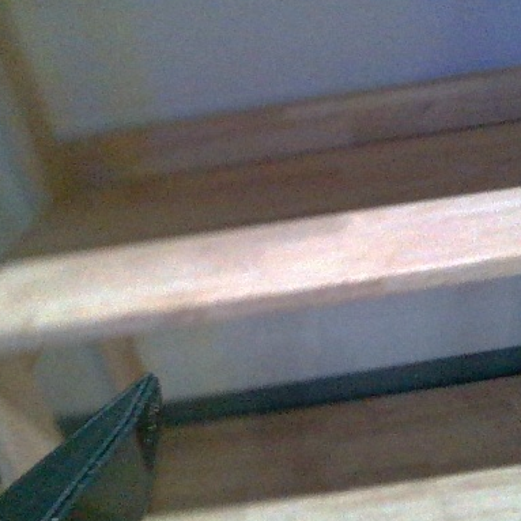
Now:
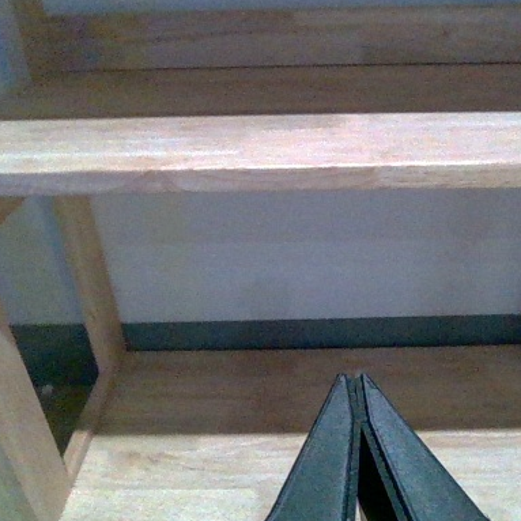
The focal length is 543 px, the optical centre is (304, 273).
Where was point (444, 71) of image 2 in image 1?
[429, 145]
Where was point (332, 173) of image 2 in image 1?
[345, 287]
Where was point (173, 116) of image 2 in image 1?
[191, 235]
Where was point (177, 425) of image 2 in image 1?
[223, 497]
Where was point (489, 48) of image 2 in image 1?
[468, 115]
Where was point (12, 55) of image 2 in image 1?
[33, 184]
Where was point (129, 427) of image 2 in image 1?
[178, 505]
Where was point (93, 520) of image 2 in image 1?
out of view
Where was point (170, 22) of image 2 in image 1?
[173, 134]
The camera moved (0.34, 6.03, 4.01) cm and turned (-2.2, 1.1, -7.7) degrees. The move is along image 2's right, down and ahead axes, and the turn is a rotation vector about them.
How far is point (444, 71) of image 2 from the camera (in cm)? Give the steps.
Same point in image 1: (429, 145)
Lens distortion: small
Corrected for the turn = (429, 145) rotated by (2.2, -1.1, 7.7) degrees = (437, 141)
Disparity in y = 141 - 71 = 70 px
Pixels from centre = 141 - 273 = -132 px
Depth = (focal length * move down - pixels from centre * move ahead) / disparity = (543 * 6.03 - (-132) * 4.01) / 70 = (3274.29 - (-529.32)) / 70 = 3803.61 / 70 = 54.3 cm
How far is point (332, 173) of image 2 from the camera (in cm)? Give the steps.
Same point in image 1: (345, 287)
Lens distortion: small
Corrected for the turn = (345, 287) rotated by (2.2, -1.1, 7.7) degrees = (334, 271)
Disparity in y = 271 - 173 = 98 px
Pixels from centre = 271 - 273 = -2 px
Depth = (focal length * move down - pixels from centre * move ahead) / disparity = (543 * 6.03 - (-2) * 4.01) / 98 = (3274.29 - (-8.02)) / 98 = 3282.31 / 98 = 33.5 cm
